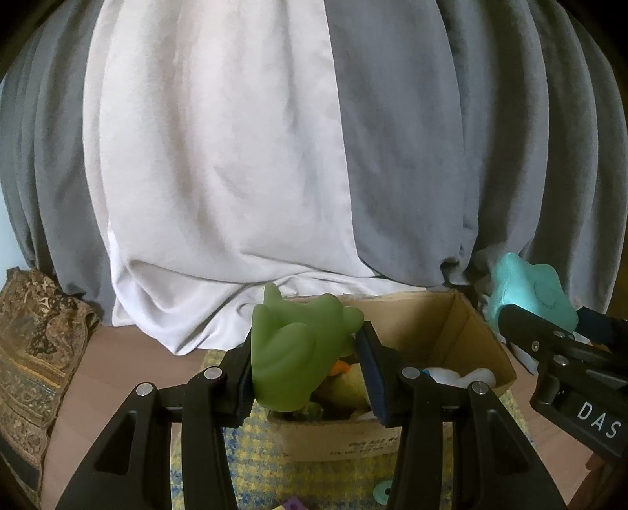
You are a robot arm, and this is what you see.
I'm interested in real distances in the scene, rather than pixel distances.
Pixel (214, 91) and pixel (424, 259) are 42cm apart.
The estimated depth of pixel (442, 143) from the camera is 26cm.
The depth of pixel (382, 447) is 19cm.
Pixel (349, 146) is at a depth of 34cm.
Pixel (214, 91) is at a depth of 25cm.
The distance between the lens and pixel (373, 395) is 7cm.
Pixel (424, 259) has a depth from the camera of 38cm.
